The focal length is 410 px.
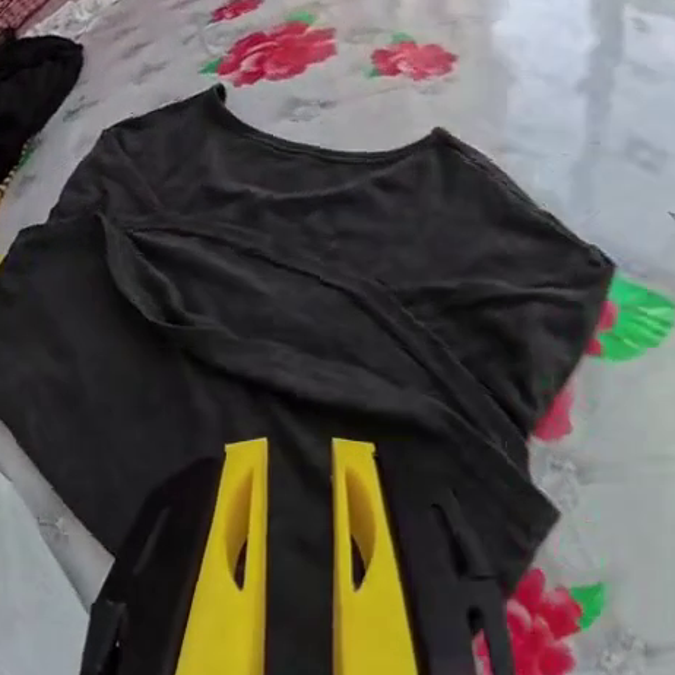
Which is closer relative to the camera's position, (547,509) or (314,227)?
(547,509)

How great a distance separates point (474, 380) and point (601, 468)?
0.307ft

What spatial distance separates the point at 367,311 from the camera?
10.61 inches

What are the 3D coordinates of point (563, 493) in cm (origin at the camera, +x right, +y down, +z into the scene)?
(13.5, 8.1, 21.0)

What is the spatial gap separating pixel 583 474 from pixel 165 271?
0.330 metres

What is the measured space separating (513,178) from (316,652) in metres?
0.358

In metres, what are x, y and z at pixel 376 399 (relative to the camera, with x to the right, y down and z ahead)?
(0.023, 0.035, 0.239)

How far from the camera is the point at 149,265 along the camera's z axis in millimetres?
322

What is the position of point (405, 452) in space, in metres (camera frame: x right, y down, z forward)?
(0.041, 0.065, 0.234)

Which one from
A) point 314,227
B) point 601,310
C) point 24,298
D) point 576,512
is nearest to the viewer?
point 576,512

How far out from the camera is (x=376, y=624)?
0.193 ft

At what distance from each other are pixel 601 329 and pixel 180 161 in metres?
0.380

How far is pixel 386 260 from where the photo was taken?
11.15 inches

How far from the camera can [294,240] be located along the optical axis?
1.000 feet

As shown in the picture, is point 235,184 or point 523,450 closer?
point 523,450

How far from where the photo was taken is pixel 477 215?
28.5cm

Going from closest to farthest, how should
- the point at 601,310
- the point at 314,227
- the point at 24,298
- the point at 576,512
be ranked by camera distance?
the point at 576,512
the point at 601,310
the point at 314,227
the point at 24,298

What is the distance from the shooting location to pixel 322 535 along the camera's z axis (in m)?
0.222

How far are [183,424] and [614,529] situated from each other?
0.287 metres

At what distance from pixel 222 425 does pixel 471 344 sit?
0.549ft

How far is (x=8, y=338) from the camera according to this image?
35.1 centimetres

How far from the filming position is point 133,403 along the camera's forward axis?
0.929ft

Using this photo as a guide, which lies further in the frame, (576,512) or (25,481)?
(25,481)
